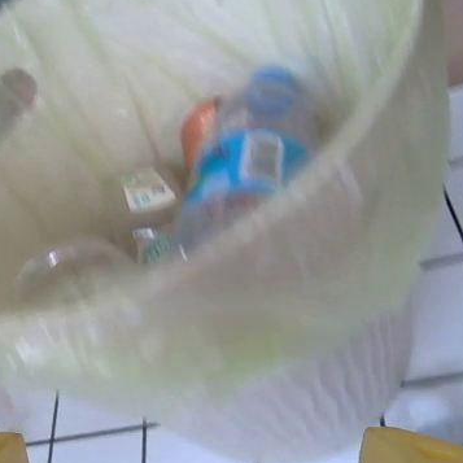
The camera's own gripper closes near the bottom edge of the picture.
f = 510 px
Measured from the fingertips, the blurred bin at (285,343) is 3.5 in away.
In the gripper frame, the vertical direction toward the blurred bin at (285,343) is down.
